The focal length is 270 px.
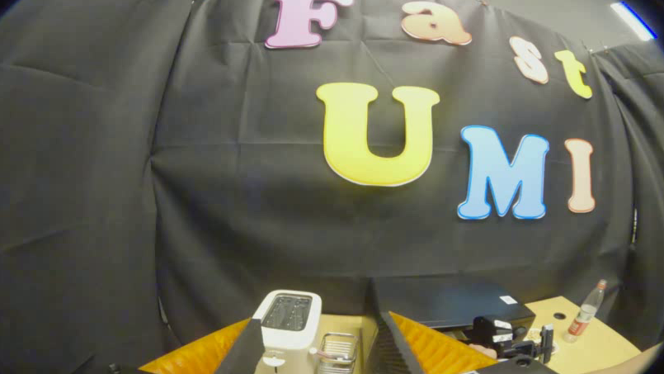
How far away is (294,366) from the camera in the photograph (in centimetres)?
37.0

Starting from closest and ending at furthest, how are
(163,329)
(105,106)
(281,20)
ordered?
(105,106)
(163,329)
(281,20)

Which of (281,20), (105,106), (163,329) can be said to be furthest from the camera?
(281,20)

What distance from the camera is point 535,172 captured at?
722 millimetres

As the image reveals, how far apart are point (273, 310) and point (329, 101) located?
2.076ft

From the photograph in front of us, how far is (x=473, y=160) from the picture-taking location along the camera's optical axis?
2.405 ft

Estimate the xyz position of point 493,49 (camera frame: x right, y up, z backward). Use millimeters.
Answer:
(600, 579, -704)

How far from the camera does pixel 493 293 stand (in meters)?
0.495

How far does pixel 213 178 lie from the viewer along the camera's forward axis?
2.355 ft

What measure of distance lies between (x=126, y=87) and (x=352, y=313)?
1.034m

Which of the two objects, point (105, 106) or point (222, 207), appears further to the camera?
point (222, 207)

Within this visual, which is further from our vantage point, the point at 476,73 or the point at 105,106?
the point at 476,73

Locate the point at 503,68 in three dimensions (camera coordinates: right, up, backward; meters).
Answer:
(0.623, 0.492, -0.709)

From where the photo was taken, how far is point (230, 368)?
3.12 inches

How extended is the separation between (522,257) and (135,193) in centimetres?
124.7

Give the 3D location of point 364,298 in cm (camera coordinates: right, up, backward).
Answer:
(10.3, -38.1, -73.2)

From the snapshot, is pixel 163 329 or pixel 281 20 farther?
pixel 281 20

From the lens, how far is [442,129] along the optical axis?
0.737 m

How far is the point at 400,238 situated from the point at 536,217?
1.721ft

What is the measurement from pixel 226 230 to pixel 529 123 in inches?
43.34

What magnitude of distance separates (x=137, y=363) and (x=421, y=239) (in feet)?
3.182

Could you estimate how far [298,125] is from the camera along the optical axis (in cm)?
73.7

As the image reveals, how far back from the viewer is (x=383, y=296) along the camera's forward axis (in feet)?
1.681
